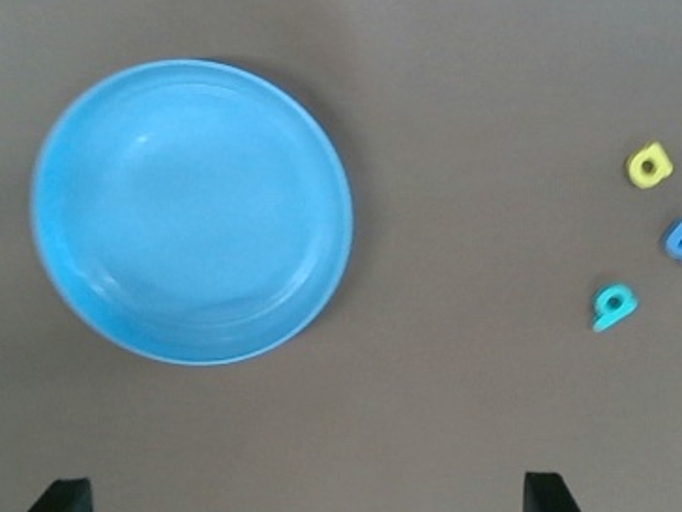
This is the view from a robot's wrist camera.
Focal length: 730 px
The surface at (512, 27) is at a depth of 439 millimetres.
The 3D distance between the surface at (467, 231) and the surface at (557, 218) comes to 60 millimetres.
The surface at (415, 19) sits 437 millimetres from the camera.
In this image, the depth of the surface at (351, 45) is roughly 442 millimetres.
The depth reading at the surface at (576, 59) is 445 millimetres.
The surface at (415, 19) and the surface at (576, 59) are 105 millimetres apart.
